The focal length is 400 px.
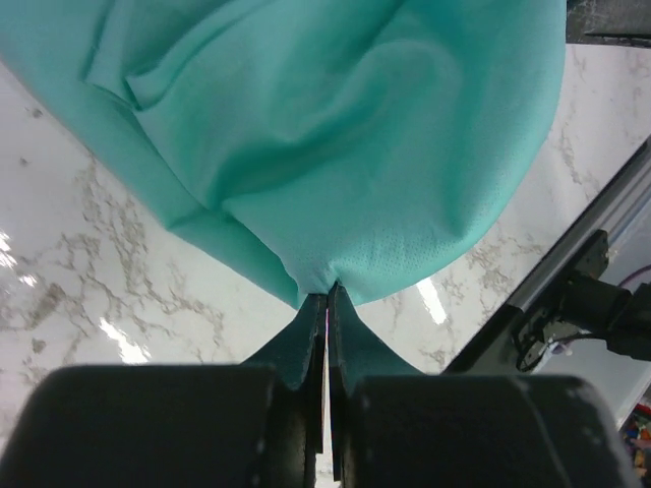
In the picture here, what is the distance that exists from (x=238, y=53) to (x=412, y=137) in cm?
9.5

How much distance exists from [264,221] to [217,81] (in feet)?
0.270

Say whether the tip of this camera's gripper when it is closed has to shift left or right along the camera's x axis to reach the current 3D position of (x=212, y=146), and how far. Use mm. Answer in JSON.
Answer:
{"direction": "left", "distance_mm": 60}

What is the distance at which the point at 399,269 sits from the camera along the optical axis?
146mm

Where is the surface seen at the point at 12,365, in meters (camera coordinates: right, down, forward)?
(-0.160, 0.060, 0.198)

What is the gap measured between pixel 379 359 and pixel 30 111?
191 mm

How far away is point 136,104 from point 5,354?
0.456ft

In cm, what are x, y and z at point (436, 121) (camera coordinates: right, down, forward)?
(4.5, -5.3, 17.0)

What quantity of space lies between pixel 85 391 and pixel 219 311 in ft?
0.748

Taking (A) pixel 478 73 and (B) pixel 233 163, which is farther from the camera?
(B) pixel 233 163

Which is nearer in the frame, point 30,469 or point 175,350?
point 30,469

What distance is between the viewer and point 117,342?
0.731 feet

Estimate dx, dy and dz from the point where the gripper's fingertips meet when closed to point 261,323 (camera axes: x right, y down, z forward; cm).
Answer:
(-4.6, 3.5, 12.4)

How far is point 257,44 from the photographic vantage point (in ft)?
0.637

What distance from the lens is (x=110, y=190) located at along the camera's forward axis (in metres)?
0.201

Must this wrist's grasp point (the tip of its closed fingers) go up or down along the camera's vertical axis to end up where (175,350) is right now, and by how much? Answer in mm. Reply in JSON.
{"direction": "down", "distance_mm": 46}

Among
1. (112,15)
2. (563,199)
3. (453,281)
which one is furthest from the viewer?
(563,199)

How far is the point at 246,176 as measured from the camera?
0.689ft

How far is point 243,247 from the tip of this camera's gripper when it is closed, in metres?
0.077

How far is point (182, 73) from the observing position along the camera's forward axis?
0.185m

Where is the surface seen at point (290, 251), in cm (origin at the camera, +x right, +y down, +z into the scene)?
(-1.5, 0.2, 14.5)

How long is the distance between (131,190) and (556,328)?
0.509 m

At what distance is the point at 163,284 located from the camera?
229 mm

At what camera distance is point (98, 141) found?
189 millimetres

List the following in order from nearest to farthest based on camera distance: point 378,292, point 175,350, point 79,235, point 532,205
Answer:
point 378,292
point 79,235
point 175,350
point 532,205

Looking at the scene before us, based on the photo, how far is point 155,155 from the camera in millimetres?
201
